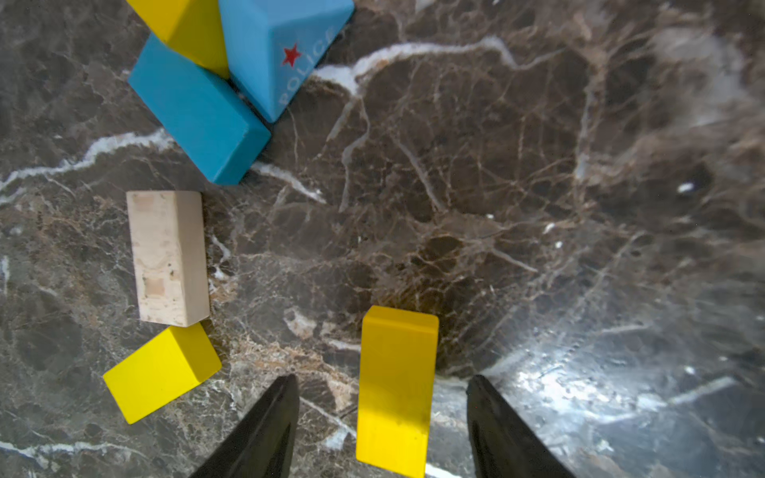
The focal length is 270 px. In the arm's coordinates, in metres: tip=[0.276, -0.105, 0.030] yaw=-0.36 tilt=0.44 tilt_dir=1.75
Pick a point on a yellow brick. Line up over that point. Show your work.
Yellow brick: pixel (395, 389)
Spot straight below the gripper: (379, 389)
Offset right in the picture ≈ 0.006 m
Offset up in the picture ≈ 0.001 m
Picture right, in the arm's axes = (cos(yaw), sin(yaw)) = (cos(-0.36), sin(-0.36)) = (0.936, -0.352)
Picture up, in the arm's axes = (-sin(yaw), cos(yaw)) = (0.352, 0.936)
Move = offset right * picture right + offset up * picture up = 0.006 * (0.936, -0.352) + 0.001 * (0.352, 0.936) = (0.006, -0.001) m
New position = tip + move = (0.276, -0.105) + (0.006, -0.001) = (0.282, -0.106) m
Distance to move = sqrt(0.006^2 + (-0.001)^2) = 0.006 m
Lined up already (within 0.02 m)? 0.006 < 0.02, so yes
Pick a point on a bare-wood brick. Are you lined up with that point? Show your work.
Bare-wood brick: pixel (167, 258)
Spot straight below the gripper: (379, 389)
Offset right in the picture ≈ -0.102 m
Offset up in the picture ≈ 0.040 m
Picture right, in the arm's axes = (cos(yaw), sin(yaw)) = (cos(-0.36), sin(-0.36)) = (0.936, -0.352)
Picture up, in the arm's axes = (-sin(yaw), cos(yaw)) = (0.352, 0.936)
Move = offset right * picture right + offset up * picture up = -0.102 * (0.936, -0.352) + 0.040 * (0.352, 0.936) = (-0.081, 0.073) m
New position = tip + move = (0.276, -0.105) + (-0.081, 0.073) = (0.195, -0.032) m
Distance to move = sqrt((-0.081)^2 + 0.073^2) = 0.109 m
Lined up (within 0.02 m)? 0.109 >= 0.02, so no
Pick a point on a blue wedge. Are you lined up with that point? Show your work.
Blue wedge: pixel (282, 53)
Spot straight below the gripper: (379, 389)
Offset right in the picture ≈ -0.034 m
Offset up in the picture ≈ 0.110 m
Picture right, in the arm's axes = (cos(yaw), sin(yaw)) = (cos(-0.36), sin(-0.36)) = (0.936, -0.352)
Picture up, in the arm's axes = (-sin(yaw), cos(yaw)) = (0.352, 0.936)
Move = offset right * picture right + offset up * picture up = -0.034 * (0.936, -0.352) + 0.110 * (0.352, 0.936) = (0.007, 0.115) m
New position = tip + move = (0.276, -0.105) + (0.007, 0.115) = (0.283, 0.010) m
Distance to move = sqrt(0.007^2 + 0.115^2) = 0.115 m
Lined up (within 0.02 m)? 0.115 >= 0.02, so no
